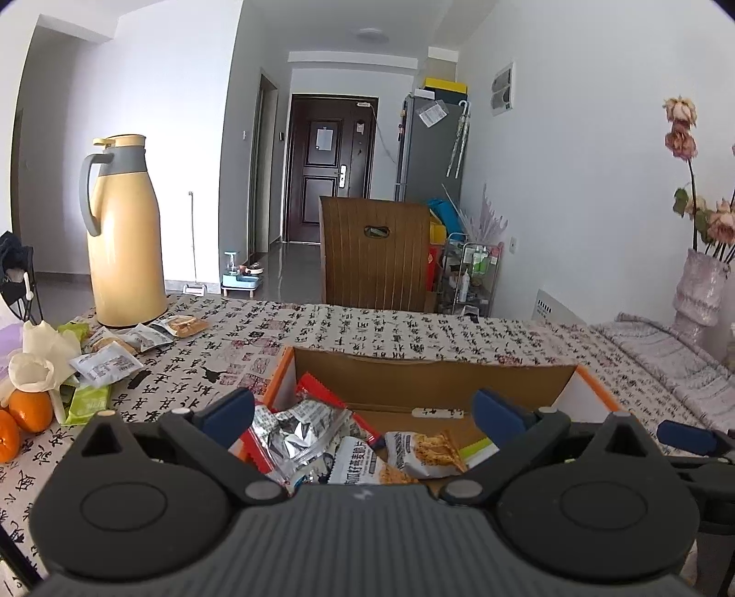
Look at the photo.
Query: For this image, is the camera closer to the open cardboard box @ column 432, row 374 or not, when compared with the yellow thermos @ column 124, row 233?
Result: yes
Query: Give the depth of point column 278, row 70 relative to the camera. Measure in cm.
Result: approx. 330.8 cm
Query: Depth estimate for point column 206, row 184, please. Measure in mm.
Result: approx. 2378 mm
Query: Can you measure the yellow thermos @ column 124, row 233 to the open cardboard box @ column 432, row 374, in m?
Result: approx. 0.488 m
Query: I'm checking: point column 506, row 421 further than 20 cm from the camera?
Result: no
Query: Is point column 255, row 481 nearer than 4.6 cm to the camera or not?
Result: no
